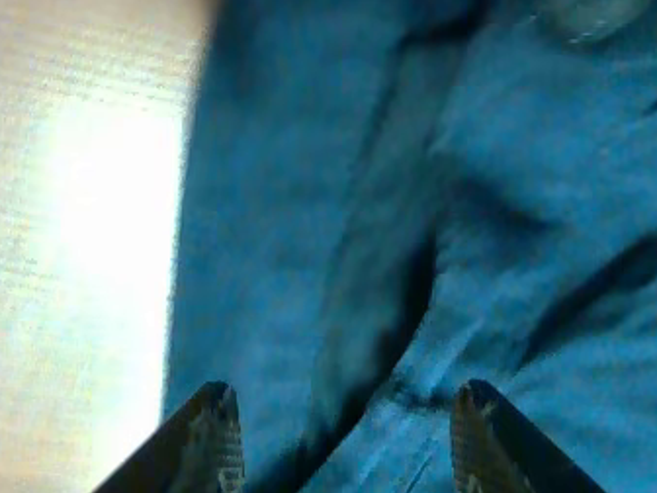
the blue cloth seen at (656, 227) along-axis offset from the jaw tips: 2.5 inches
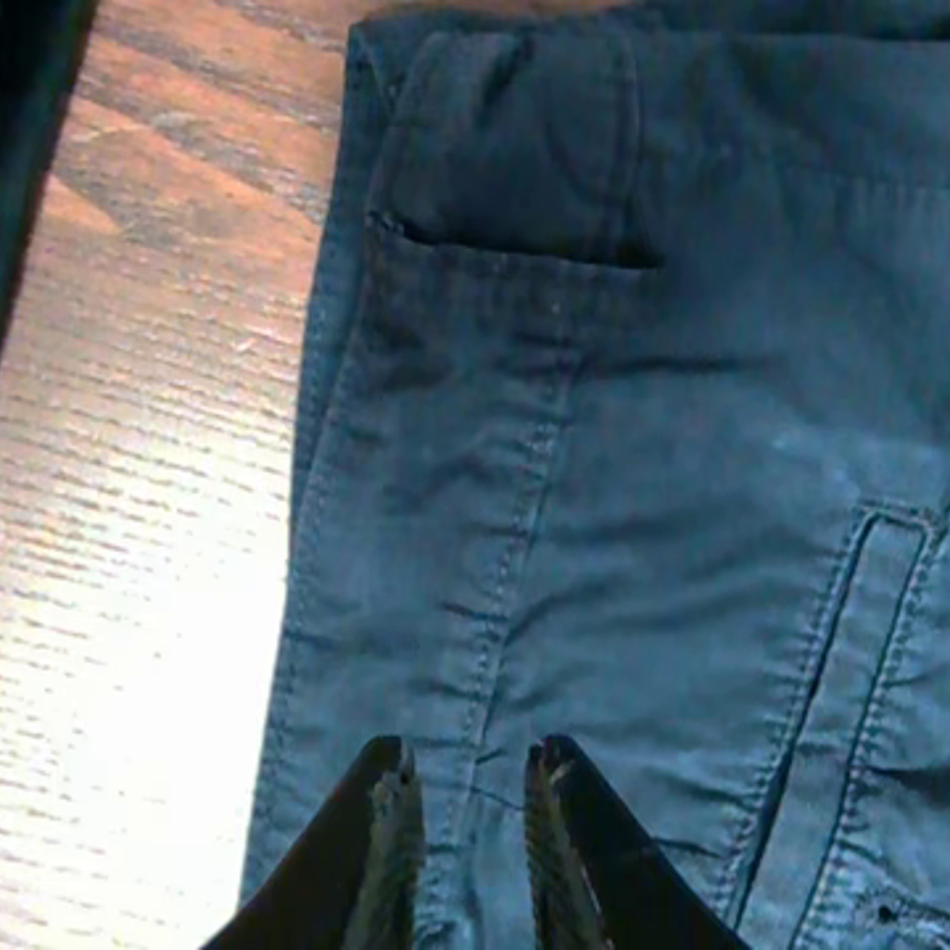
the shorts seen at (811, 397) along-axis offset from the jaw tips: 3.3 inches
